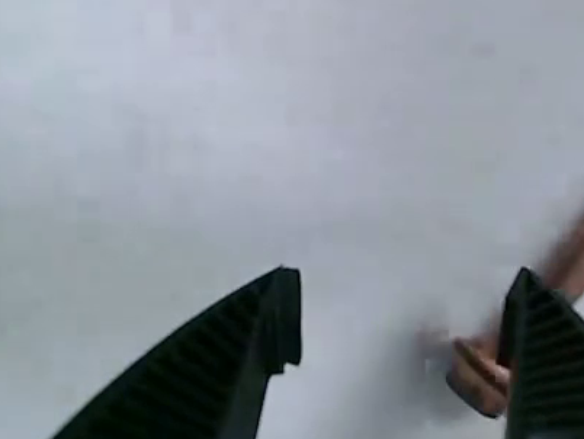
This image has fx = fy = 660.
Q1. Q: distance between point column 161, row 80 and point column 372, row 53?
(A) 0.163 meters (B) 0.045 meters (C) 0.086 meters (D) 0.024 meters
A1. B

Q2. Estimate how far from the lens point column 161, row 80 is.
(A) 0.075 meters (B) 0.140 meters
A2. B

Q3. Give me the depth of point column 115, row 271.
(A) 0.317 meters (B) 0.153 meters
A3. B

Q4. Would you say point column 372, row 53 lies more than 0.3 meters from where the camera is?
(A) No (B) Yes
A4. A

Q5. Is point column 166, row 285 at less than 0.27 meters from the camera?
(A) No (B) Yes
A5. B

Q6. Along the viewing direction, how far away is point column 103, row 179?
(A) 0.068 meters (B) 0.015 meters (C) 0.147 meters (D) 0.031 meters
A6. C

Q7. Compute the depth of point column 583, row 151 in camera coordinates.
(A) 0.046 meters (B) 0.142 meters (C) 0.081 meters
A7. B

